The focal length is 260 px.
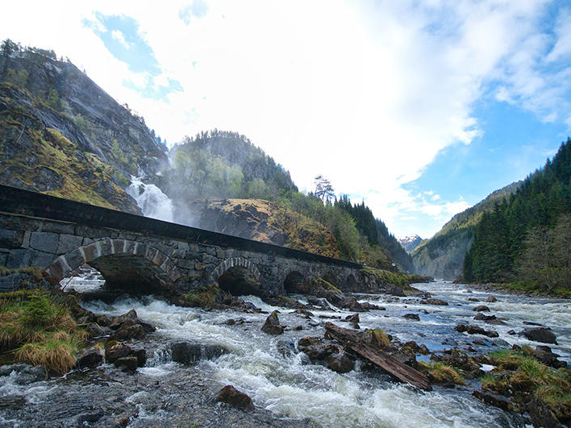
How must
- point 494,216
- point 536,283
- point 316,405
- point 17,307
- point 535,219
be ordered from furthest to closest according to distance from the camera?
point 494,216
point 535,219
point 536,283
point 17,307
point 316,405

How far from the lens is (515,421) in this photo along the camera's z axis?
15.0 ft

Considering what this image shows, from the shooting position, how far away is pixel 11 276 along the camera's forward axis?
250 inches

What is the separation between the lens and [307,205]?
7823 cm

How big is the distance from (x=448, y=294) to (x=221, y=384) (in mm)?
42878

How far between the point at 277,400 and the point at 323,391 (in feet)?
3.45

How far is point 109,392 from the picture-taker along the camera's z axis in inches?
161

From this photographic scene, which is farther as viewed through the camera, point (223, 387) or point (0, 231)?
point (0, 231)

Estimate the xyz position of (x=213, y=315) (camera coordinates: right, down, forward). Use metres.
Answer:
(-3.02, 4.22, 10.73)

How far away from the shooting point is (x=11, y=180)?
1393 inches

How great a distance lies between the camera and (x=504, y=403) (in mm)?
5003

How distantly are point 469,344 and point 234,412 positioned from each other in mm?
9612

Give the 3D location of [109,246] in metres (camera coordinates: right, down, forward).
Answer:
(-6.17, 1.13, 8.91)

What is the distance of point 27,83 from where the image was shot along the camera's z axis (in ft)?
228

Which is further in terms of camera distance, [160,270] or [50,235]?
[160,270]

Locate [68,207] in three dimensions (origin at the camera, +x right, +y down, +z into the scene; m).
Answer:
(-6.82, -0.20, 7.98)

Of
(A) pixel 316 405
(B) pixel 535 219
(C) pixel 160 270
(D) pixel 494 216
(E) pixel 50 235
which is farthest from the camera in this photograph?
(D) pixel 494 216

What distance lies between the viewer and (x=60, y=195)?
126 ft

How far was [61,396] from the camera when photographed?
3809mm

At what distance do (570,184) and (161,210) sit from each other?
310ft

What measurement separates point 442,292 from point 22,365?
48.8 metres

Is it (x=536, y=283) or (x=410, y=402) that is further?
(x=536, y=283)

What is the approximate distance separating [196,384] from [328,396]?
250 centimetres
